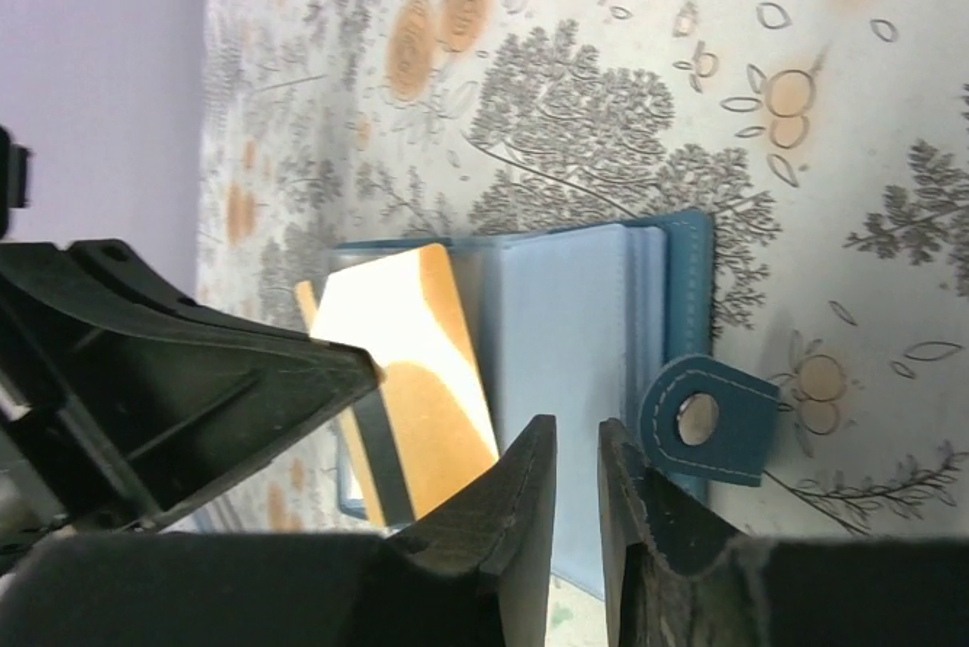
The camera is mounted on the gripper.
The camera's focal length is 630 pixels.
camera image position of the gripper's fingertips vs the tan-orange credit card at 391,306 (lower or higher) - Lower
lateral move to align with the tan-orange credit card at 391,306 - Left: 0.059 m
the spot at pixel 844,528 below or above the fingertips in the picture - Below
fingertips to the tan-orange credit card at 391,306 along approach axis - 0.057 m
